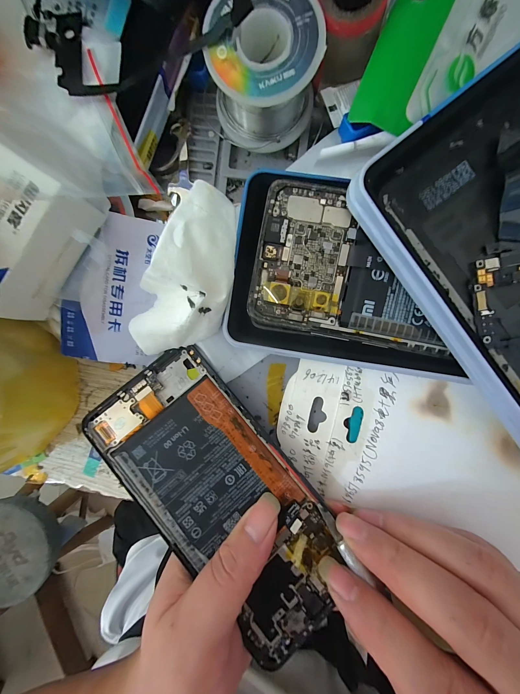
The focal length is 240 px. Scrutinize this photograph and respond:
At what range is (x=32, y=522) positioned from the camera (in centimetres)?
63.4

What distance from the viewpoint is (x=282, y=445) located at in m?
0.15

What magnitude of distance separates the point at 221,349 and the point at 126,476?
8.5 centimetres

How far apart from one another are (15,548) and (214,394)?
0.94m

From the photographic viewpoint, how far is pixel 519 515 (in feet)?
0.45

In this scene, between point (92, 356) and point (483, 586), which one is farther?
point (92, 356)

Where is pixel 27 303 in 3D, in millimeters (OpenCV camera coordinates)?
(-117, -22, 121)

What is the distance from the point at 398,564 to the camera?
0.349 feet

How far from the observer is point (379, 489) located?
14.4cm

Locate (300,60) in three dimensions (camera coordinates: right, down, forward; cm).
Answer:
(1.8, -12.8, 10.8)

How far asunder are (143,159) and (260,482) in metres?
0.19

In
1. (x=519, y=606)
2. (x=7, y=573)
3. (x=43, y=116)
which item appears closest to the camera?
(x=519, y=606)

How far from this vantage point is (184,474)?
133 millimetres

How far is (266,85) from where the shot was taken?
109 millimetres

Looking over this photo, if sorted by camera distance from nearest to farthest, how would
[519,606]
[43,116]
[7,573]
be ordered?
[519,606] → [43,116] → [7,573]

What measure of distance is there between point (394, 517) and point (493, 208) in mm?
157

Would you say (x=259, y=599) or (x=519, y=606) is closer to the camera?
(x=519, y=606)

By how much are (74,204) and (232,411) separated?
13.0 centimetres

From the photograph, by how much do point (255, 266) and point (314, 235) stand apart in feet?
0.11

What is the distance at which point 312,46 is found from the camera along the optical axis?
0.11 m

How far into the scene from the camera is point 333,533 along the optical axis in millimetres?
127

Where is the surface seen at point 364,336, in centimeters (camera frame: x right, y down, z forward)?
(5.6, -0.6, 13.0)
